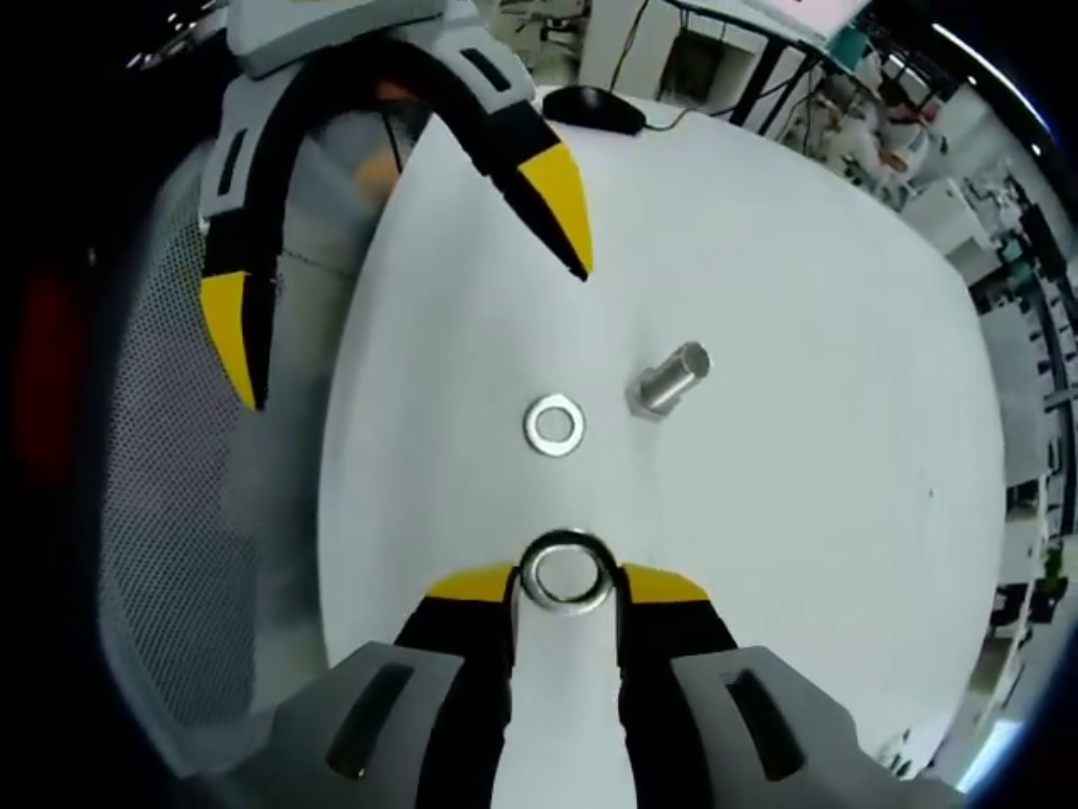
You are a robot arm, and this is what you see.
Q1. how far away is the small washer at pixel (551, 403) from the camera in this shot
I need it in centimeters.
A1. About 20.9 cm.

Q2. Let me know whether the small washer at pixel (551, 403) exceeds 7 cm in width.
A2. Nope.

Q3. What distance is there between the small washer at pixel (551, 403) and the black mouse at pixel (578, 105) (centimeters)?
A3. About 30.8 cm.

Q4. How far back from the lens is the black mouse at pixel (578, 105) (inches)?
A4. About 10.2 in.

